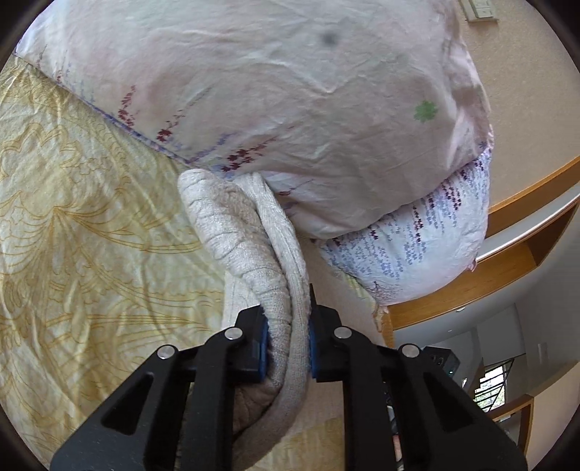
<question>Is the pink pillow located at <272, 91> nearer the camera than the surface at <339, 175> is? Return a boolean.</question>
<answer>true</answer>
